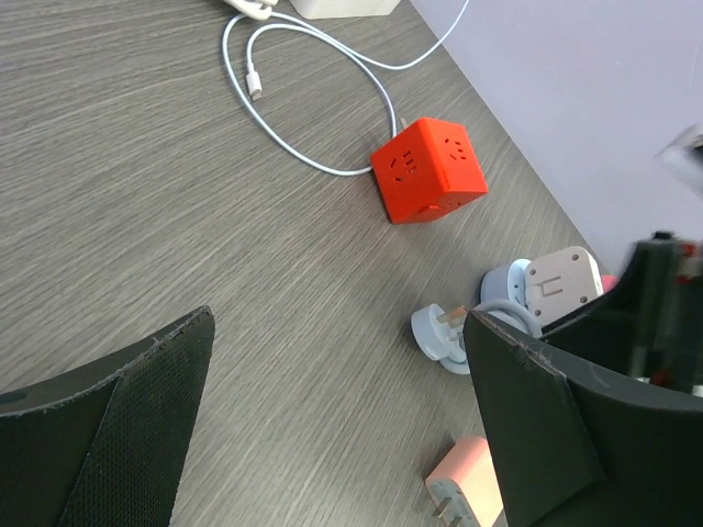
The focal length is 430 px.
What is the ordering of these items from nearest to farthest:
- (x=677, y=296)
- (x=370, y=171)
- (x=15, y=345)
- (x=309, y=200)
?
(x=15, y=345) < (x=677, y=296) < (x=309, y=200) < (x=370, y=171)

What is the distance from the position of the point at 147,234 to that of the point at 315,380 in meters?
0.119

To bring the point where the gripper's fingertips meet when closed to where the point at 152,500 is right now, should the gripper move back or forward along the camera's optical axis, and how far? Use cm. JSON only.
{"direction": "back", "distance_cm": 4.8}

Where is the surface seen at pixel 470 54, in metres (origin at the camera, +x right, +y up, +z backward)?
(0.159, 0.285, -0.577)

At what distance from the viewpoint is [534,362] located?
0.099 meters

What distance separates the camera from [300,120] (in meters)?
0.321

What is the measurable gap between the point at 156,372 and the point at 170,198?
0.151 meters

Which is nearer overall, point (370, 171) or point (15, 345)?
point (15, 345)

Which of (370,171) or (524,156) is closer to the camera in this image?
(370,171)

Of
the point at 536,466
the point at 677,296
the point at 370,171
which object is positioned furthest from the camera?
the point at 370,171

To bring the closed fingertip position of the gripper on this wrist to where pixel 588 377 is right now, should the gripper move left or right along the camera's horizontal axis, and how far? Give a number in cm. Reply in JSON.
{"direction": "right", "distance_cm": 5.2}

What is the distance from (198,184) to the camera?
9.68 inches

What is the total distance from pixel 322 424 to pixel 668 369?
0.175 m

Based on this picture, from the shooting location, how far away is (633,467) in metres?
0.066

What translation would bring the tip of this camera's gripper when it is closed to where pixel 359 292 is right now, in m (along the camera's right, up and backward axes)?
(0.008, 0.000, -0.142)

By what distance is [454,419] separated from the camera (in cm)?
29.9

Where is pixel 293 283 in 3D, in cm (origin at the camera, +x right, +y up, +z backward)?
(-3.5, -1.1, -26.1)

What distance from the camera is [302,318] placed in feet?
0.835

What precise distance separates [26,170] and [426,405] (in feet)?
0.848

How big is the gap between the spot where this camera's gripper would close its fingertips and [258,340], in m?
0.097

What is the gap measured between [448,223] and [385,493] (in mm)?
234

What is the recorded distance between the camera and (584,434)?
0.079 m

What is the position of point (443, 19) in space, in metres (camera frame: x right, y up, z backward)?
(0.121, 0.330, -0.571)

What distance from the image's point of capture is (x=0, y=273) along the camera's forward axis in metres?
0.173

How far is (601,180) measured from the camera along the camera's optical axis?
0.586m

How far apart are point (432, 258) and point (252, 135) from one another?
170 mm

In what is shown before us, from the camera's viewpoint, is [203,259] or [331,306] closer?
[203,259]
